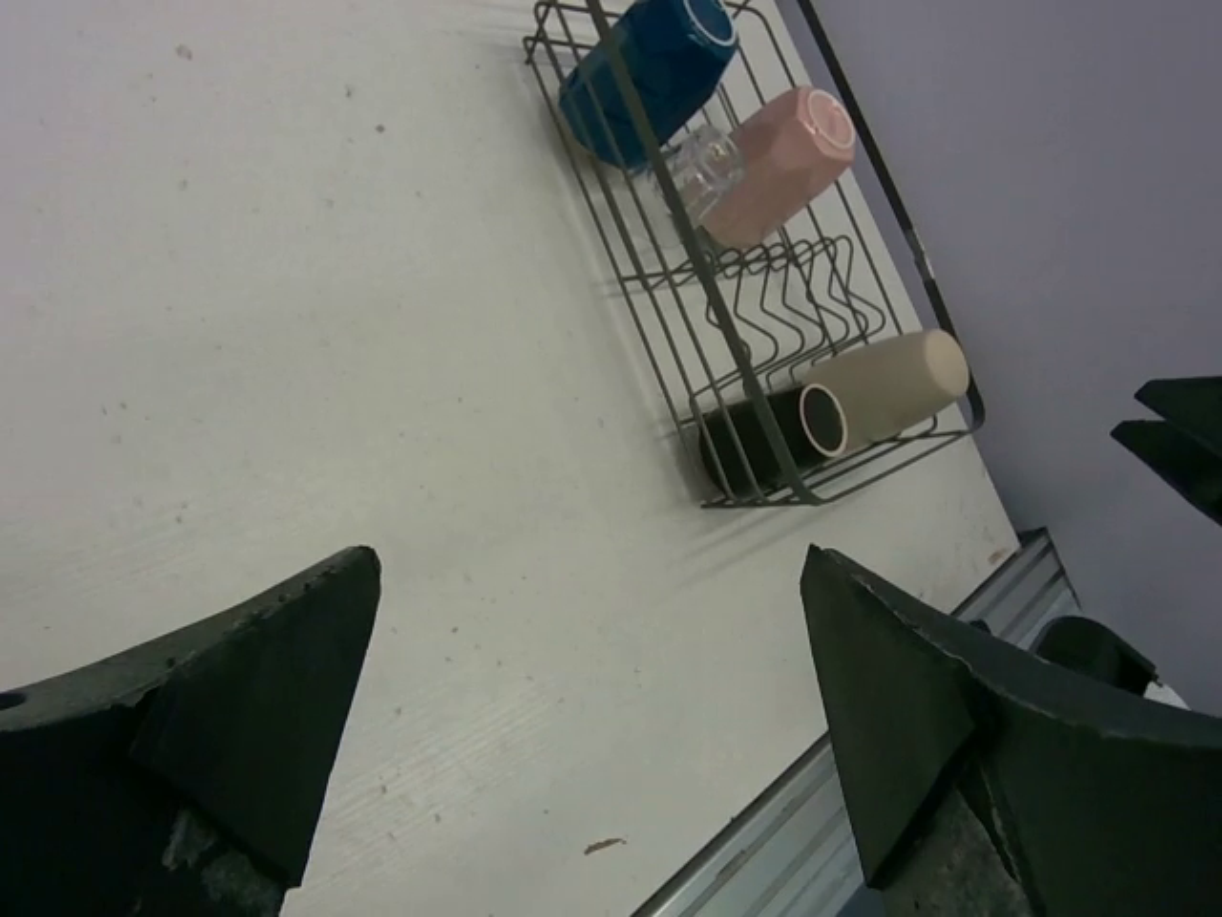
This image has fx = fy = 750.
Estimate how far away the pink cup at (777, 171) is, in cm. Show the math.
Physical size ≈ 7.4 cm
Edges: (741, 127), (805, 205)
Apparent size = √((805 - 741)² + (205 - 127)²) = 101 px
Depth = focal length · physical size / apparent size = 750 · 7.4 / 101 = 55.0 cm
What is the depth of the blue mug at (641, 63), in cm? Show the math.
Physical size ≈ 7.3 cm
Edges: (610, 35), (694, 112)
Apparent size = √((694 - 610)² + (112 - 35)²) = 114 px
Depth = focal length · physical size / apparent size = 750 · 7.3 / 114 = 48.0 cm
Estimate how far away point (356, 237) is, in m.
0.434
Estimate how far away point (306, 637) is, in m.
0.112
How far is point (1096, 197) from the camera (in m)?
0.695
